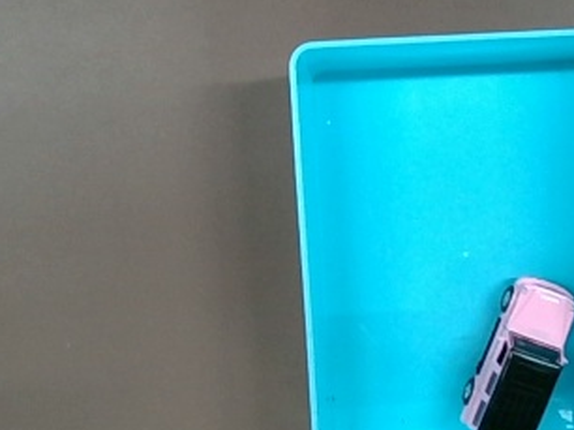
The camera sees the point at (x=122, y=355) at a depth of 57.3 centimetres.
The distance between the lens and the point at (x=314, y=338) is 47.6 centimetres.
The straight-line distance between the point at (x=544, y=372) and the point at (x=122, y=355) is 31.6 centimetres.
